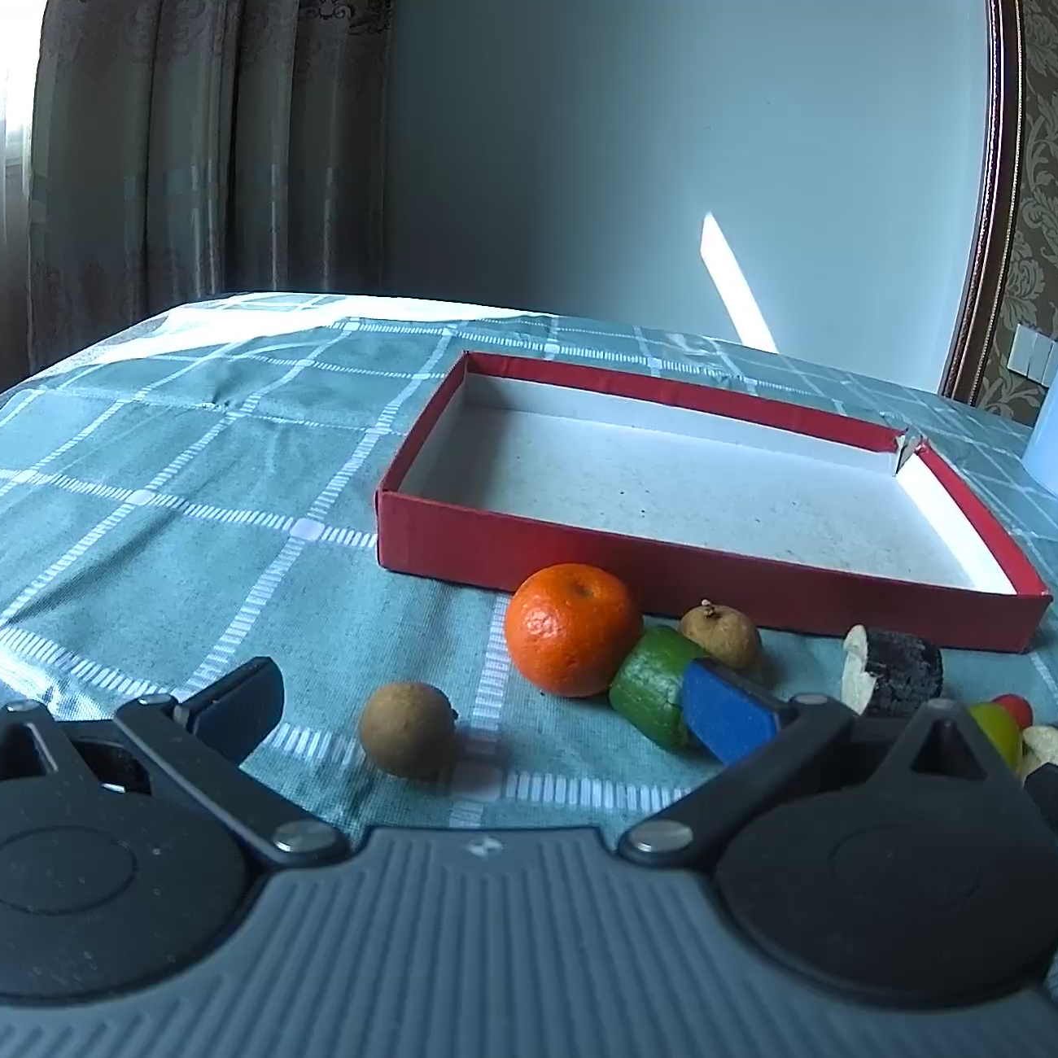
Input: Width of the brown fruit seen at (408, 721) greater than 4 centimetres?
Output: No
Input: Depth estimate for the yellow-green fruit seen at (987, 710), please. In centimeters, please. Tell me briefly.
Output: Maybe 14.3 centimetres.
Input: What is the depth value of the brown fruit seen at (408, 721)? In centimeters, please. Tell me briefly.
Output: 14.7 centimetres or so.
